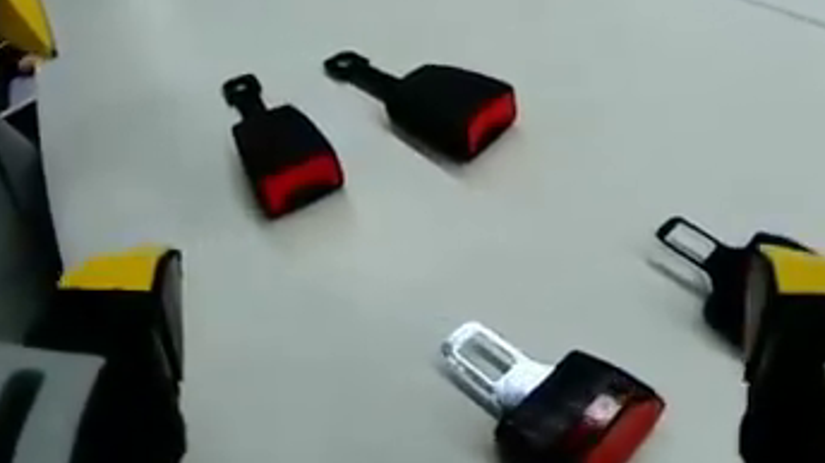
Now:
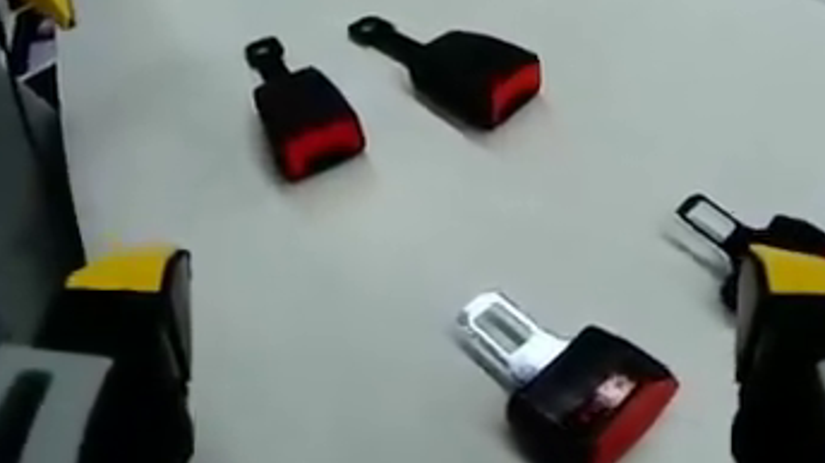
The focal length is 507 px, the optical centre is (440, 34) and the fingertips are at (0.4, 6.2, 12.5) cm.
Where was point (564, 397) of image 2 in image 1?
[551, 421]
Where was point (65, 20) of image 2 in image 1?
[47, 51]
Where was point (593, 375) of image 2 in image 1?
[579, 398]
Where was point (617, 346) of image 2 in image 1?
[602, 369]
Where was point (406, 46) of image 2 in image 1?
[382, 81]
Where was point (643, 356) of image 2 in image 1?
[628, 378]
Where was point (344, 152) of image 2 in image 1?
[322, 188]
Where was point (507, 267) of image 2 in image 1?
[486, 296]
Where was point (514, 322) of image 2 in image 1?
[498, 350]
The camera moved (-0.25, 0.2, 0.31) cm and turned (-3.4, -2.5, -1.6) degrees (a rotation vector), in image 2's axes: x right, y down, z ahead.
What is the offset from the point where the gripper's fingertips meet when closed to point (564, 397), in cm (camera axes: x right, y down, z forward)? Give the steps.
In image 1: (551, 421)
Lens distortion: too large to triangulate
Depth ≈ 13.3 cm
Right of the camera ≈ 4.1 cm
Down from the camera ≈ 12.1 cm
Offset = (right, down, depth) - fingertips = (4.1, 12.1, 13.3) - (0.4, 6.2, 12.5) = (3.7, 5.9, 0.8) cm
Would the fingertips close on that exact spot? no
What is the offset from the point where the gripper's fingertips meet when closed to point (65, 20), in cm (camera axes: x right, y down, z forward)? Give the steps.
In image 1: (47, 51)
Lens distortion: too large to triangulate
Depth ≈ 19.0 cm
Right of the camera ≈ -17.5 cm
Down from the camera ≈ -0.6 cm
Offset = (right, down, depth) - fingertips = (-17.5, -0.6, 19.0) - (0.4, 6.2, 12.5) = (-17.9, -6.8, 6.5) cm
Would the fingertips close on that exact spot? no
